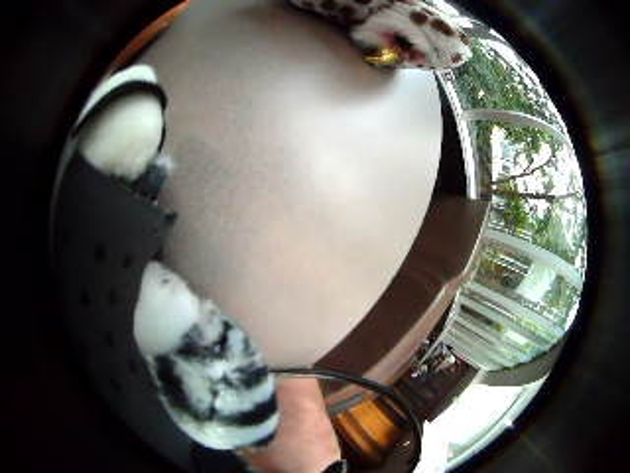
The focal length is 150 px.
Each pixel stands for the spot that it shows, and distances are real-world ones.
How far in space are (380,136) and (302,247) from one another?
8.4cm

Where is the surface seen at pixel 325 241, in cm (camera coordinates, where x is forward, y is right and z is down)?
(8.0, 0.3, 0.7)

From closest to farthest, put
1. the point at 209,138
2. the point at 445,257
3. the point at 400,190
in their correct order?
the point at 209,138, the point at 400,190, the point at 445,257

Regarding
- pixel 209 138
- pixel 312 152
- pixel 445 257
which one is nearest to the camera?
pixel 209 138

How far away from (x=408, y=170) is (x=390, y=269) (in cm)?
8.0

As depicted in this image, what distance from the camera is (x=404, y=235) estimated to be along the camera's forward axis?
0.366 ft

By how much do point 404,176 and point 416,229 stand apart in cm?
5.0

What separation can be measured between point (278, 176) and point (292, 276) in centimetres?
5.1

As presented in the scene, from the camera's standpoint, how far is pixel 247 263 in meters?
0.064

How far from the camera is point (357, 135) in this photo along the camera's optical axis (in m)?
0.075

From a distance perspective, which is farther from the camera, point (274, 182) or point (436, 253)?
point (436, 253)

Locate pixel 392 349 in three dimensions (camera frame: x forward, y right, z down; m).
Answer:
(0.346, 0.228, 0.381)

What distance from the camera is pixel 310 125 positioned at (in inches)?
2.46

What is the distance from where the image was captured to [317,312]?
90 millimetres

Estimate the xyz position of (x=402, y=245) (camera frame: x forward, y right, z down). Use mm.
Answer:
(113, 69, 14)

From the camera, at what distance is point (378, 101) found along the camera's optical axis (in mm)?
76

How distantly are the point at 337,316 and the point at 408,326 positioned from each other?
18.55 inches

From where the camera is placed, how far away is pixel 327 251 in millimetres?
82

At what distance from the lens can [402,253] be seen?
11.6 centimetres

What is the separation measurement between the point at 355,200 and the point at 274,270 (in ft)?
0.191

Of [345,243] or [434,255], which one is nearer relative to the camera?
[345,243]

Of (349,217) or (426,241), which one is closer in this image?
(349,217)

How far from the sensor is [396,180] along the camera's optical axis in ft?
0.312
